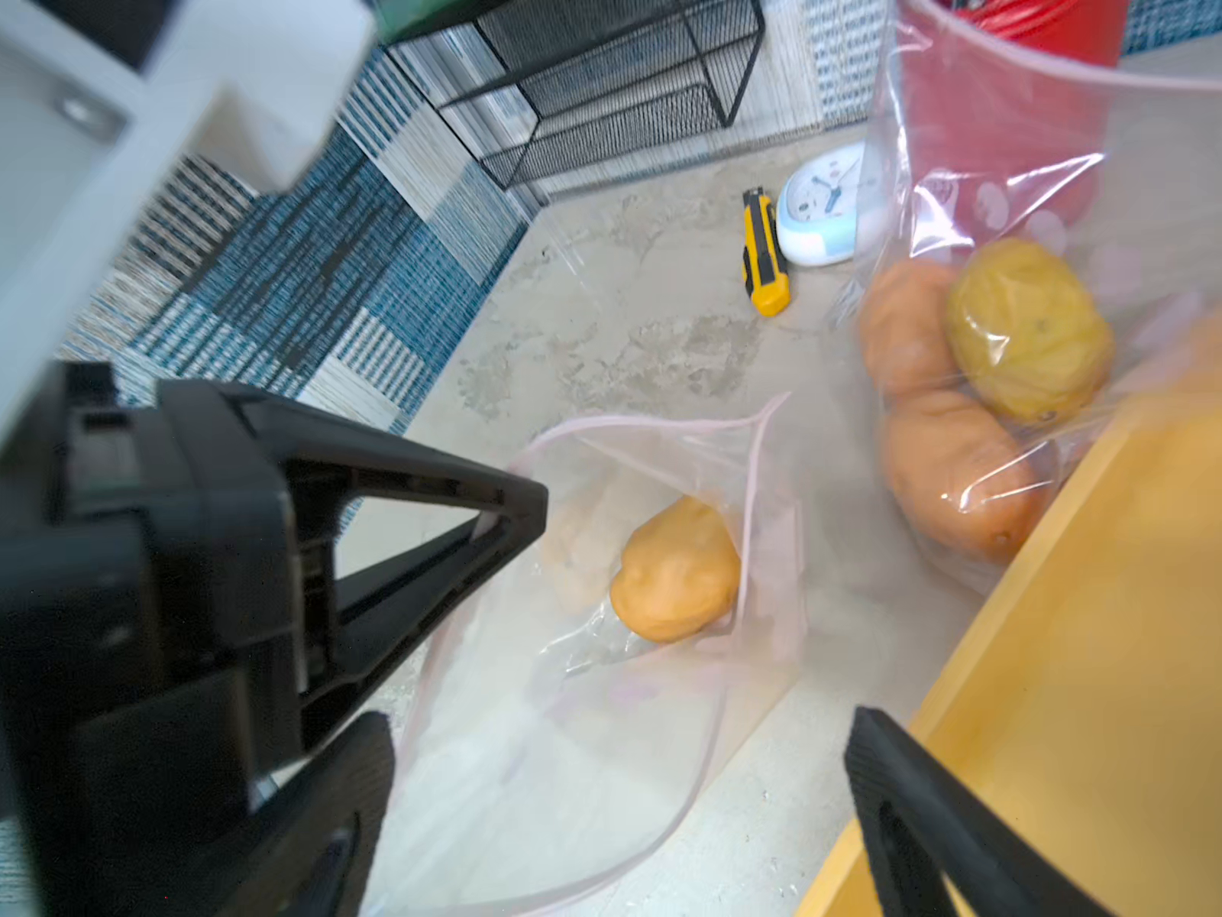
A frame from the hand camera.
Edge to edge, how wide is the white-blue clock seen at (819, 196)? Round it. Reply in plain English.

For the white-blue clock seen at (819, 196), the width is 7 cm.

Which object has the greater depth, the tan potato seen at (956, 466) or the white-blue clock seen at (819, 196)? Reply in plain English.

Of the tan potato seen at (956, 466) and the white-blue clock seen at (819, 196), the more remote from the camera is the white-blue clock.

